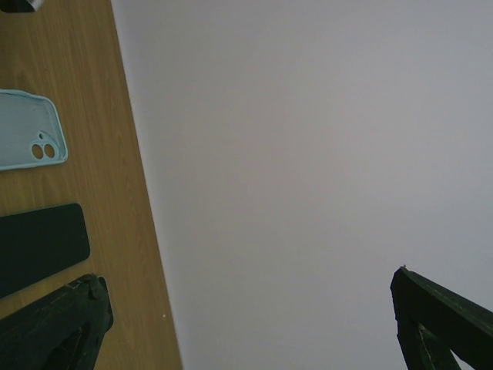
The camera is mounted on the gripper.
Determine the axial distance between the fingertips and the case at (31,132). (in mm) 241 mm
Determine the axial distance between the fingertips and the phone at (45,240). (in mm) 181 mm
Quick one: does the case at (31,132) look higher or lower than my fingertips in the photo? higher
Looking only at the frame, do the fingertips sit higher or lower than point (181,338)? higher
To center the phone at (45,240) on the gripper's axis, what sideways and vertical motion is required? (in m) left 0.211 m and down 0.116 m
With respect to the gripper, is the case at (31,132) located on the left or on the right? left
